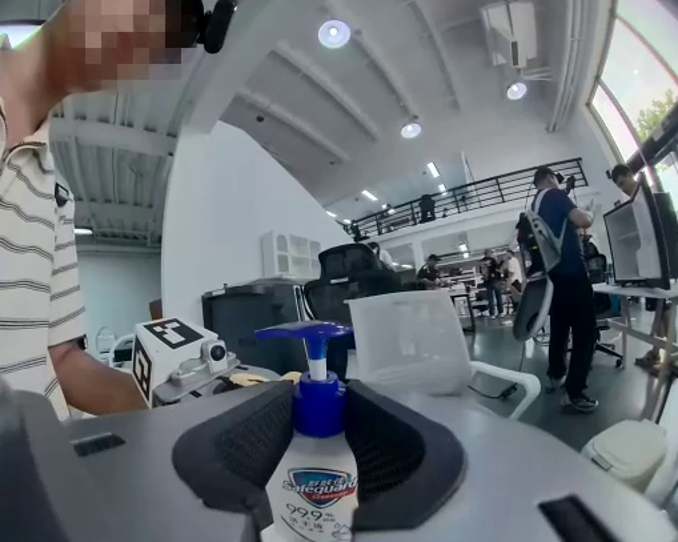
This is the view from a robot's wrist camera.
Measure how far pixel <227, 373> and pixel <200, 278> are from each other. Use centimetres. Looks like 128.2 centimetres.
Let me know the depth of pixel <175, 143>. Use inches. Maybe 54.4 inches.
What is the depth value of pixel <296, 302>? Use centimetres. 126.1 centimetres from the camera.
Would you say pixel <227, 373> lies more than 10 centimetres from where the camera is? yes
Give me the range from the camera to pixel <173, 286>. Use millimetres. Roughly 1014 millimetres from the viewpoint.
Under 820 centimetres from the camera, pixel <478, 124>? yes
